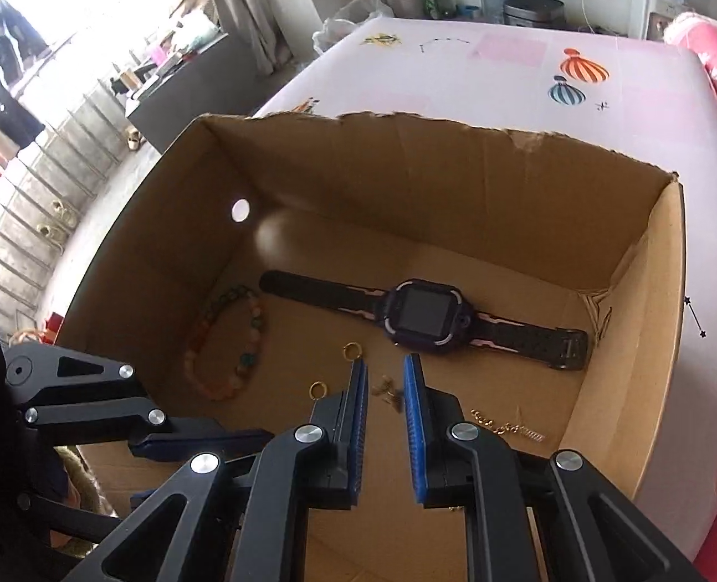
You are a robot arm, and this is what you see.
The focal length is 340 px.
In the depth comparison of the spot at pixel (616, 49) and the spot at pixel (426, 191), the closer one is the spot at pixel (426, 191).
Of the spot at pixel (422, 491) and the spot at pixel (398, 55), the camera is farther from the spot at pixel (398, 55).
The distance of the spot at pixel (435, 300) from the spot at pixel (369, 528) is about 14.3 centimetres.
